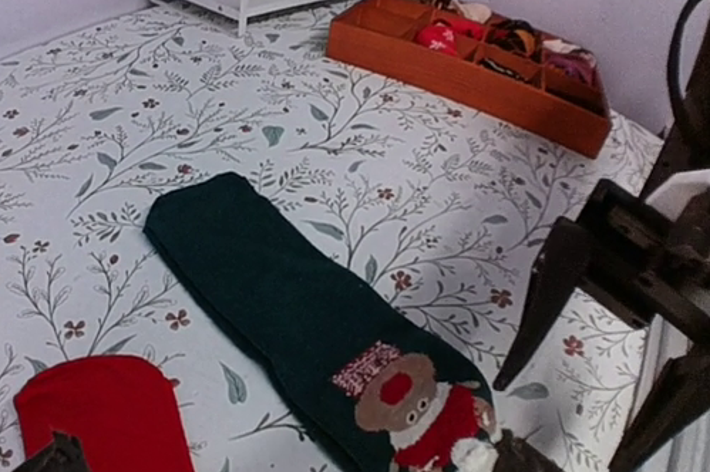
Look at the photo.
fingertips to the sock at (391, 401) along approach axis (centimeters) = 10.9
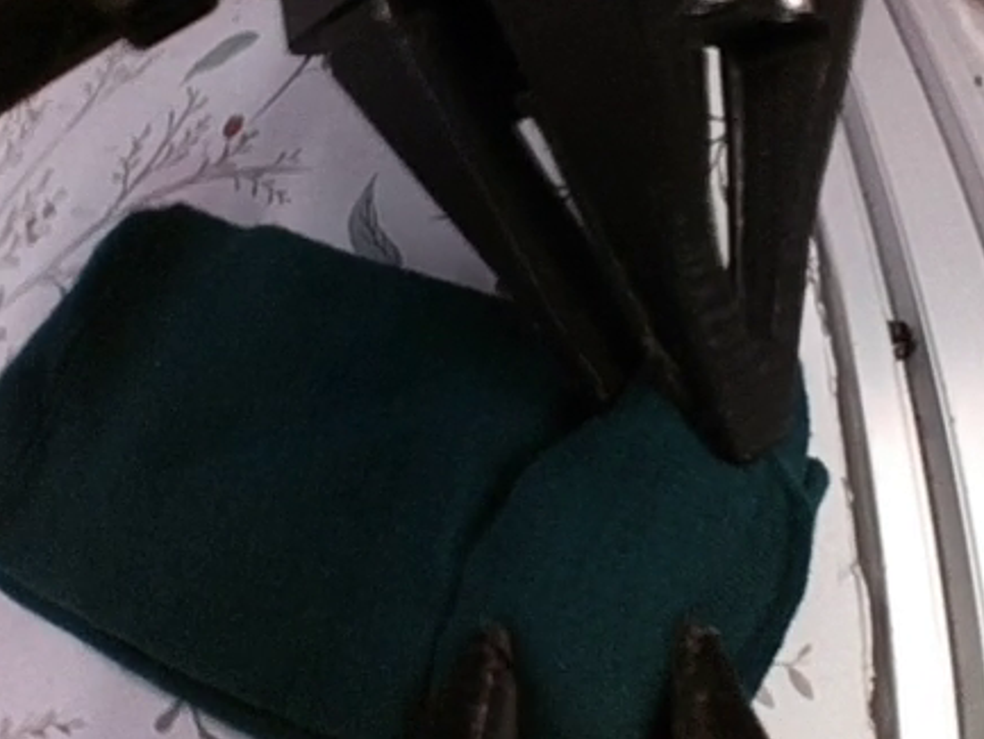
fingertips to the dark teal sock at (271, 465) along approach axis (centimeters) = 3.1
